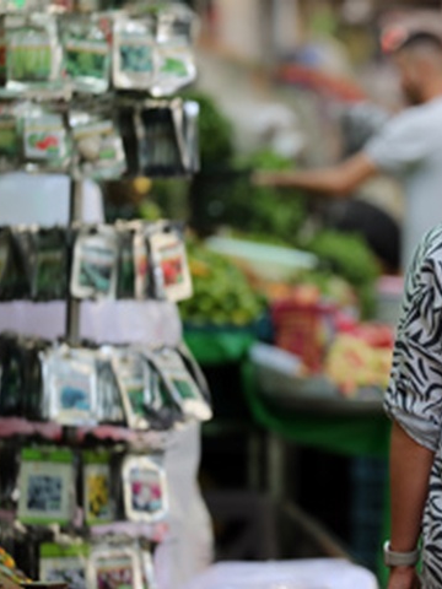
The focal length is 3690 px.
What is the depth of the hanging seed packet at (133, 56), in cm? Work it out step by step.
Opposite edges: (134, 17), (133, 90)
True size ~ 19.1 cm
Size in pixels = sqrt((134 - 133)**2 + (90 - 17)**2) = 73 px
Distance from the camera = focal length * true size / size in pixels = 3690 * 19.1 / 73 = 965.5 cm
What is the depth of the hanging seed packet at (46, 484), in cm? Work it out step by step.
Opposite edges: (46, 445), (46, 523)
True size ~ 20.7 cm
Size in pixels = 523 - 445 = 78 px
Distance from the camera = focal length * true size / size in pixels = 3690 * 20.7 / 78 = 979.3 cm
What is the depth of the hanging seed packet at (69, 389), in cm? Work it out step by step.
Opposite edges: (65, 343), (65, 425)
True size ~ 21.2 cm
Size in pixels = 425 - 343 = 82 px
Distance from the camera = focal length * true size / size in pixels = 3690 * 21.2 / 82 = 954.0 cm
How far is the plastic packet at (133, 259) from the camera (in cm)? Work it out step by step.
Opposite edges: (131, 220), (133, 298)
True size ~ 20.6 cm
Size in pixels = sqrt((133 - 131)**2 + (298 - 220)**2) = 78 px
Distance from the camera = focal length * true size / size in pixels = 3690 * 20.6 / 78 = 974.5 cm
